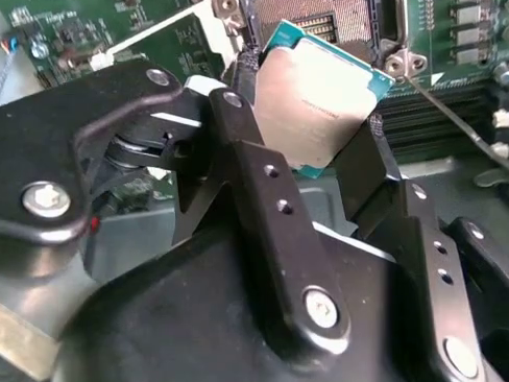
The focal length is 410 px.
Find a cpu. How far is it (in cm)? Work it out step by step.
Location: (301, 90)
Opposite edges: (257, 74), (356, 130)
Size in pixels = √((356 − 257)² + (130 − 74)²) = 114 px
Real size ≈ 4.2 cm
Distance from the camera = focal length × real size / size in pixels = 410 × 4.2 / 114 = 15.1 cm
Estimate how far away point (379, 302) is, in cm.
7.8
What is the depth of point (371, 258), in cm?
8.9
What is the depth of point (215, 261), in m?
0.068
